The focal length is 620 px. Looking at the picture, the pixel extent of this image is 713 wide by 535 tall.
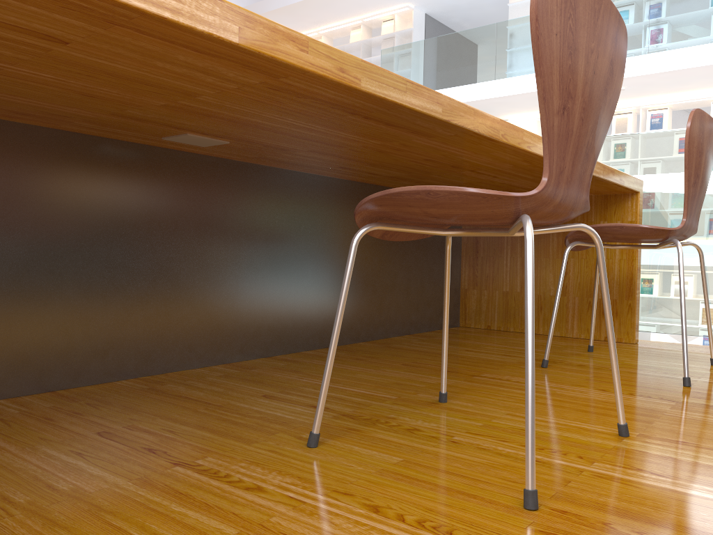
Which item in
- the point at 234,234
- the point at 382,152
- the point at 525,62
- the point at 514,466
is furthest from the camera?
the point at 525,62

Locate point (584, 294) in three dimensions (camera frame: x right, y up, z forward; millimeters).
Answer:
(880, -103, 2384)

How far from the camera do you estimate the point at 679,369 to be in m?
1.76

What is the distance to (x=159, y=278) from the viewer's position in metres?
1.51

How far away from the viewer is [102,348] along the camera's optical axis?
140cm

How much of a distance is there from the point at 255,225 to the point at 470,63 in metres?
7.10

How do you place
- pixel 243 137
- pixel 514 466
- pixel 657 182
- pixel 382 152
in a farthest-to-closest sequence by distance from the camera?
pixel 657 182
pixel 382 152
pixel 243 137
pixel 514 466

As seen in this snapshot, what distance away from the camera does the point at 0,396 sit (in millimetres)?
1233

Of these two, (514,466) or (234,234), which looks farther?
(234,234)

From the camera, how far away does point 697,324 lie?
2.28m

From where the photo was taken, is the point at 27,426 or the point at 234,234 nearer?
the point at 27,426

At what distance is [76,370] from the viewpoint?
1.35 meters

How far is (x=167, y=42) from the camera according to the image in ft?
2.46

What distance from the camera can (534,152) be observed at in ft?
4.86

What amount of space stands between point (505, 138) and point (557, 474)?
747 millimetres

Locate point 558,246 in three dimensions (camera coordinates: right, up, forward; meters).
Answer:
(0.80, 0.08, 2.44)

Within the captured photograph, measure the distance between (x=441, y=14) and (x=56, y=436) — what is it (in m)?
10.5

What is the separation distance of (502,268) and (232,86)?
73.1 inches

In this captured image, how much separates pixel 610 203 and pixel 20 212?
1959 mm

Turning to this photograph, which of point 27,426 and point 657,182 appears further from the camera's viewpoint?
point 657,182

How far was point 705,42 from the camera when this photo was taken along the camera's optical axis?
645 cm

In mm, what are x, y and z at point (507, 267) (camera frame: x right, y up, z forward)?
(632, -1, 2578)

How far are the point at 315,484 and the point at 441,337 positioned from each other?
61.8 inches
